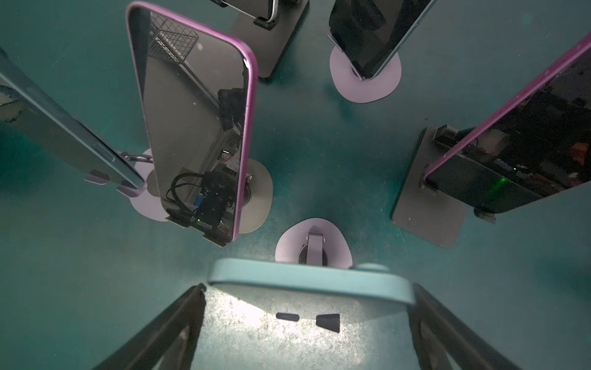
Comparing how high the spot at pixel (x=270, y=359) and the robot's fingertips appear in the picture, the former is lower.
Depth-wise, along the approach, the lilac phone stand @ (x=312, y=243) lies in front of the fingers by 4 in.
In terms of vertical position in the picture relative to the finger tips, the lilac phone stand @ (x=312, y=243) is further up.
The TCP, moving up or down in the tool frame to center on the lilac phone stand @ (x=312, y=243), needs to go 3 in down.
